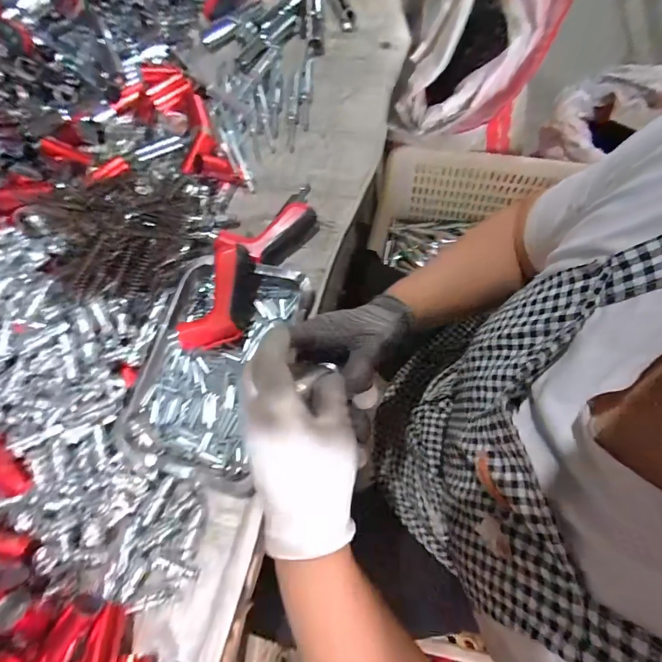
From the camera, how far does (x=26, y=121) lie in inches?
24.25

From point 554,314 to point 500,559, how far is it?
0.165m

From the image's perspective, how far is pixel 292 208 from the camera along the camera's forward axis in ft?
1.677

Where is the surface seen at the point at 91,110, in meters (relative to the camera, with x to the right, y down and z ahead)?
(-0.385, -0.354, 0.614)

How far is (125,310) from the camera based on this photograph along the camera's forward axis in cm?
46.8

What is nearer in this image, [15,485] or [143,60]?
[15,485]

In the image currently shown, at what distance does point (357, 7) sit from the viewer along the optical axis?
0.653 m

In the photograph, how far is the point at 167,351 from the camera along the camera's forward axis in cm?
47.0

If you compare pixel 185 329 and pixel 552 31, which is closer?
pixel 185 329

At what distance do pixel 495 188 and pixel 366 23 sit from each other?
0.525 metres

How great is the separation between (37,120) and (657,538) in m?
0.883

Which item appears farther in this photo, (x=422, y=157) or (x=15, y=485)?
(x=422, y=157)

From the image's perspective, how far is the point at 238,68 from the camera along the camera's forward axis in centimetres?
62.4

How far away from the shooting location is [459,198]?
1.070m

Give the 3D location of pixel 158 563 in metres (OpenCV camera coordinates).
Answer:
(-0.179, 0.241, 0.397)

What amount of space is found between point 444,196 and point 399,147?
22.6cm

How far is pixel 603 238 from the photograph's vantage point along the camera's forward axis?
0.777 feet

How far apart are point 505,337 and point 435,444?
0.192m

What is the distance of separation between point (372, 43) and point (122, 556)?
2.645 feet

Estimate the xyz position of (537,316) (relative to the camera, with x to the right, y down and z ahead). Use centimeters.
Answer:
(14.9, -1.1, 27.7)

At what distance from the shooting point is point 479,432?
0.289 m

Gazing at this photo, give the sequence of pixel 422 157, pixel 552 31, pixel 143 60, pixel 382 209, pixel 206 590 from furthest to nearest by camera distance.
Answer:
pixel 382 209 > pixel 422 157 > pixel 552 31 > pixel 143 60 > pixel 206 590

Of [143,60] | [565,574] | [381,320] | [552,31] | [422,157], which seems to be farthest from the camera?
[422,157]
